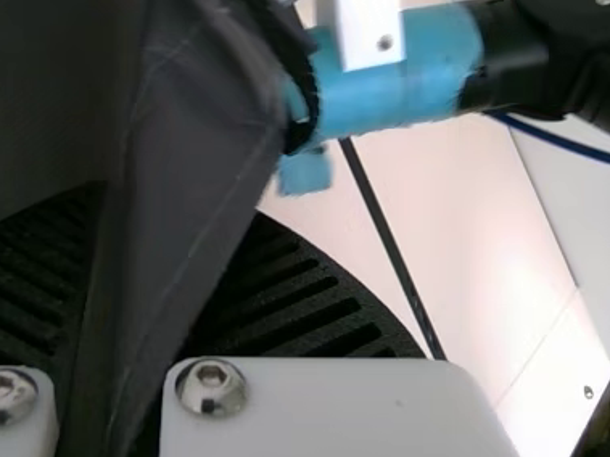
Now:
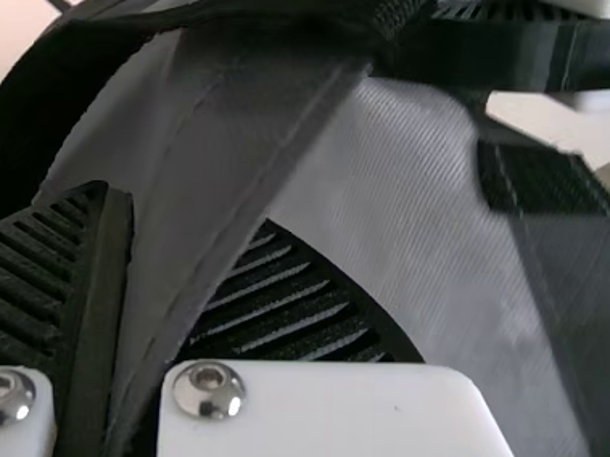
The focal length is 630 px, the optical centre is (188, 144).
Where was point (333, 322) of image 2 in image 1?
on the gripper
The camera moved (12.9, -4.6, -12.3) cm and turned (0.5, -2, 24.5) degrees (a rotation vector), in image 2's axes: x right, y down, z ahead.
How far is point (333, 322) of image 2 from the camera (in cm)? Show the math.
Match in image 1: it moves with the camera, so can't triangulate
Depth ≈ 8.9 cm
